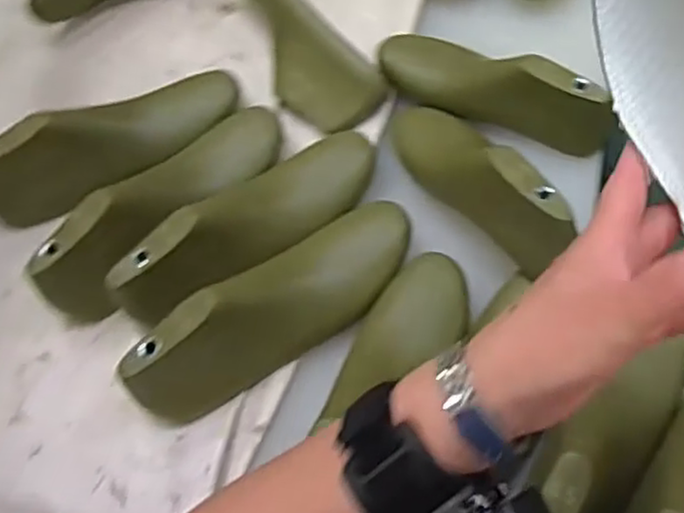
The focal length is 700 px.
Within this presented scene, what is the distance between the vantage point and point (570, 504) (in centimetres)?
46.4

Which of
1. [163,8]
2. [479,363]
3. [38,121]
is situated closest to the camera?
[479,363]

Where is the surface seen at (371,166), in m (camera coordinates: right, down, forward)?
(0.031, -0.089, 0.685)

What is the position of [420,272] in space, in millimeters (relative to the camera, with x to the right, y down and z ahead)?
(70, 12, 611)

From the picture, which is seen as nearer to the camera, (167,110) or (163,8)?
(167,110)

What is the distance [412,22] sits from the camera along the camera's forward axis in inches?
30.31

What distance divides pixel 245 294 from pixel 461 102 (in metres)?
0.269

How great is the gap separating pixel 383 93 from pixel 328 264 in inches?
8.68

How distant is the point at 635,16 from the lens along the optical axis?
0.288 metres

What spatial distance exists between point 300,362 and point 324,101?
0.269 m

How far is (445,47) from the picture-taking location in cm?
70.3

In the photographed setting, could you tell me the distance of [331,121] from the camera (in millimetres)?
735

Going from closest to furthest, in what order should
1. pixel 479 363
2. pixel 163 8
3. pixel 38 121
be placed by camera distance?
pixel 479 363 → pixel 38 121 → pixel 163 8

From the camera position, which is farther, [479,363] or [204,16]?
[204,16]

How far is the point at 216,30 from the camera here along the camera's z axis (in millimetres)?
855

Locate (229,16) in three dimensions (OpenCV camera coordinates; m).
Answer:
(-0.134, -0.293, 0.853)

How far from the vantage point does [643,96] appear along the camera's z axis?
29.5 centimetres

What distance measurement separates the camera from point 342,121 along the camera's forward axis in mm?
734

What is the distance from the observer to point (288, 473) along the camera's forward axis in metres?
0.319

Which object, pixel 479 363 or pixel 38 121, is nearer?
pixel 479 363

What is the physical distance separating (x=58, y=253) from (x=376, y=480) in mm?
433

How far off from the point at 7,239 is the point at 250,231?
0.256 metres

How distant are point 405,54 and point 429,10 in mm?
105
